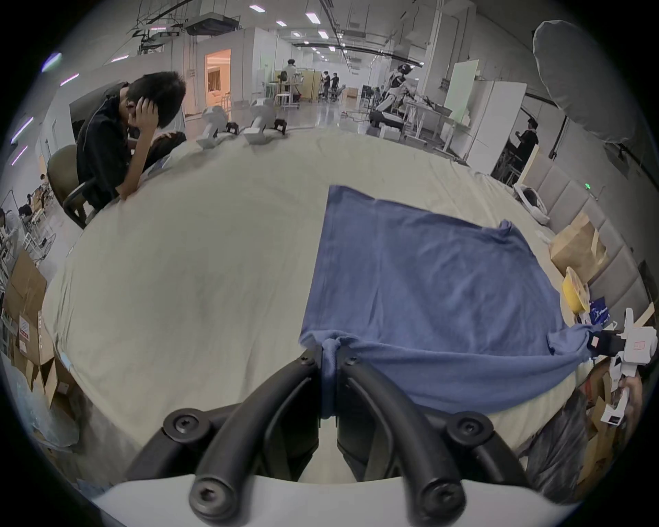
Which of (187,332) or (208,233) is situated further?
(208,233)

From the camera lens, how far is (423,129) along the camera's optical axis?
378.0 cm

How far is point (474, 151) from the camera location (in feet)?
7.662

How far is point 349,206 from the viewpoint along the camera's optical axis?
37.6cm

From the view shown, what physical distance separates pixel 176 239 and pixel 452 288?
0.479 m

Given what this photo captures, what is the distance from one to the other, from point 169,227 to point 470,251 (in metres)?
0.615

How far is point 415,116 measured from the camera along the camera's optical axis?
10.324 ft

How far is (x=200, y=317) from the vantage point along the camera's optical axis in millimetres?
202

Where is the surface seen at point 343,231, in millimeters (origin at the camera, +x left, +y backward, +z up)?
(-24, -327, 56)

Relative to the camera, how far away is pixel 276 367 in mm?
183

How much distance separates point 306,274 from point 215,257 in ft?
0.468

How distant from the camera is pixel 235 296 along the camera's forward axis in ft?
0.747

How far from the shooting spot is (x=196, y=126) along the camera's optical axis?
3082 mm

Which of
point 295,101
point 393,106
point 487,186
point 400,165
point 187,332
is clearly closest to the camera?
point 187,332

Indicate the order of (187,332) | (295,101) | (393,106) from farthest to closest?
(295,101), (393,106), (187,332)

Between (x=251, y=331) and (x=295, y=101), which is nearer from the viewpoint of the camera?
(x=251, y=331)

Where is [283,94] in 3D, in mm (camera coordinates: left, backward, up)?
(1167, -3646, 4332)

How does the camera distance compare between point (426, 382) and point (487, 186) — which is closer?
point (426, 382)

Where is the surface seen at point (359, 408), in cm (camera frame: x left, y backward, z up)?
(-1.2, -6.5, -5.9)

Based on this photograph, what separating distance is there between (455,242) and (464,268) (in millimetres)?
73

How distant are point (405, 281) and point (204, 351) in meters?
0.283

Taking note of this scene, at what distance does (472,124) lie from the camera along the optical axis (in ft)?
7.469

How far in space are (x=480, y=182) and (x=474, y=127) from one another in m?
3.141
